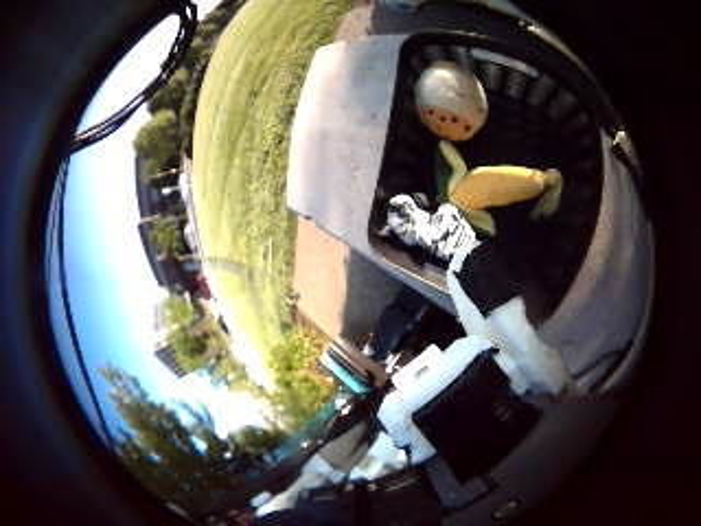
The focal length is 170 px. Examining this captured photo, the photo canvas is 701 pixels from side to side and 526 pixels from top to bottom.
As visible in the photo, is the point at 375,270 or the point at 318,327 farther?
the point at 318,327

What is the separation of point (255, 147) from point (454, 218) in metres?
2.225

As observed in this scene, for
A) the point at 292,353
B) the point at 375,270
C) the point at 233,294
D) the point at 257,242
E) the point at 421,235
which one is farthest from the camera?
the point at 233,294

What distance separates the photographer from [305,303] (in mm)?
1959

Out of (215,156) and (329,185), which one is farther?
(215,156)

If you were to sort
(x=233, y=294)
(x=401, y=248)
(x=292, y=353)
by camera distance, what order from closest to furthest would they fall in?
(x=401, y=248) → (x=292, y=353) → (x=233, y=294)

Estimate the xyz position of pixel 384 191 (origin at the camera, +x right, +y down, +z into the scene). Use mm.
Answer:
(51, -97, 230)

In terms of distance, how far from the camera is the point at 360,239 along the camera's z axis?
44.7 centimetres

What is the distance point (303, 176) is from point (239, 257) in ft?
10.906

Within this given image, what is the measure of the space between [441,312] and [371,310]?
2.811 feet

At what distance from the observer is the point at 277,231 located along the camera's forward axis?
1719 millimetres

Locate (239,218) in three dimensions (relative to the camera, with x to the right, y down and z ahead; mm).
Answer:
(-1848, -679, 2437)

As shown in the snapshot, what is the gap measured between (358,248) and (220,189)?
388.1 cm

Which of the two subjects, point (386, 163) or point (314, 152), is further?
point (314, 152)

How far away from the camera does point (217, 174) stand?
105.40 inches

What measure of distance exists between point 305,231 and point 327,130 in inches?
45.75

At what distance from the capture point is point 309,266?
64.07 inches

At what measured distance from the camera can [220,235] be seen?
3739 millimetres

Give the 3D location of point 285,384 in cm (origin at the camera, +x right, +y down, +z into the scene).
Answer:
(-74.8, 148.1, 157.1)

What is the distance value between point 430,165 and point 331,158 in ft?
0.838

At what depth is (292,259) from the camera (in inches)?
70.60

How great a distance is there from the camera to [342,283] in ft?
4.600

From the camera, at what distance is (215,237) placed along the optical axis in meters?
3.730
